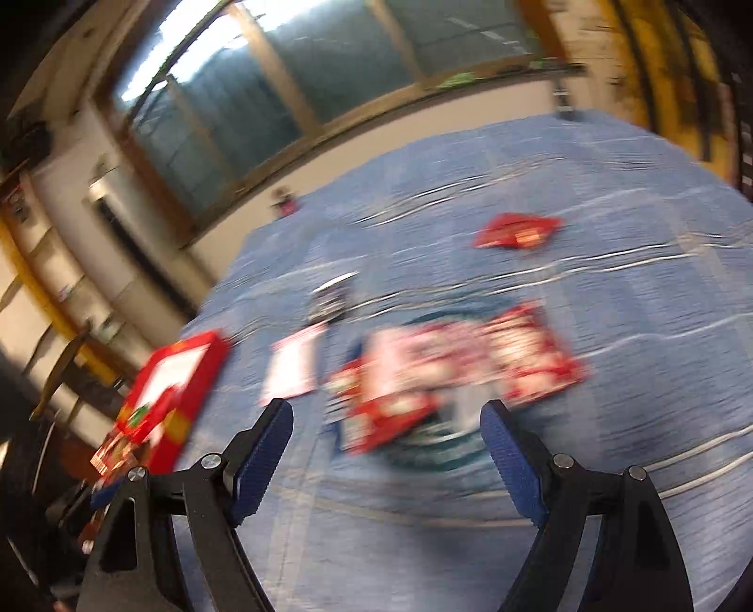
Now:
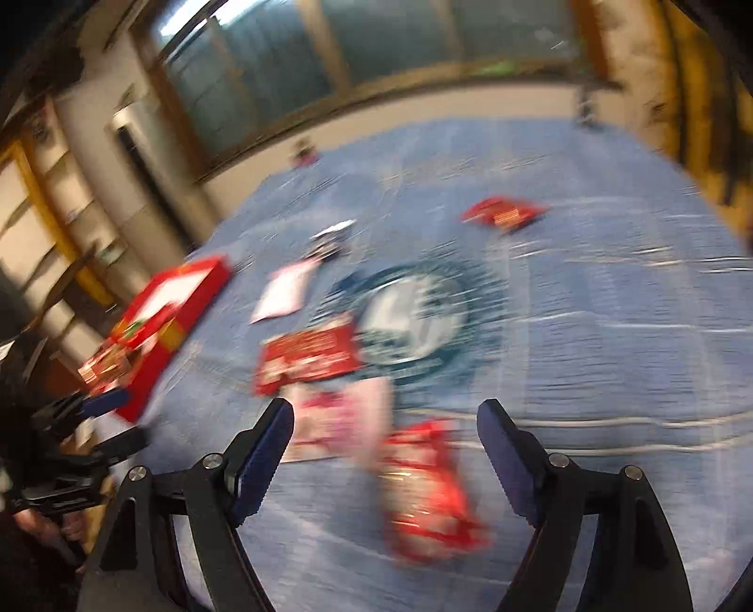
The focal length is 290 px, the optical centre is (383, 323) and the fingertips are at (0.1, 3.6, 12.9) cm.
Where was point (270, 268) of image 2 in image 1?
[272, 337]
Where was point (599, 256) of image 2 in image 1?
[630, 259]
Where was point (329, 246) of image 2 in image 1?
[333, 306]
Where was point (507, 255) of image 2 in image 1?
[537, 279]
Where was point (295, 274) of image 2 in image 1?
[301, 343]
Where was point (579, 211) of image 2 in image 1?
[595, 212]
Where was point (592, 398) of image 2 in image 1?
[667, 430]
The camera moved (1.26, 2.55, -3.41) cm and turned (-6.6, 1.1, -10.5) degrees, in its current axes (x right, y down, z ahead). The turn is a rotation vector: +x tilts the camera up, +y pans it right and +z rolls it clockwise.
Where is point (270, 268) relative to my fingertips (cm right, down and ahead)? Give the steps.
In image 1: (272, 337)
Lens distortion: too large to triangulate
Estimated depth ~ 33.4 cm
Right of the camera ~ -13.9 cm
Down from the camera ~ -6.8 cm
Offset = (right, down, depth) - fingertips = (-13.9, -6.8, 33.4) - (0.1, 3.6, 12.9) = (-14.0, -10.4, 20.5) cm
Between the fingers? no
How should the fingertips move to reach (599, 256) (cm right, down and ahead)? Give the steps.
In image 1: (630, 259)
Lens distortion: too large to triangulate
Estimated depth ~ 19.1 cm
Right of the camera ~ 18.3 cm
Down from the camera ~ -5.7 cm
Offset = (right, down, depth) - fingertips = (18.3, -5.7, 19.1) - (0.1, 3.6, 12.9) = (18.2, -9.3, 6.2) cm
Between the fingers? no
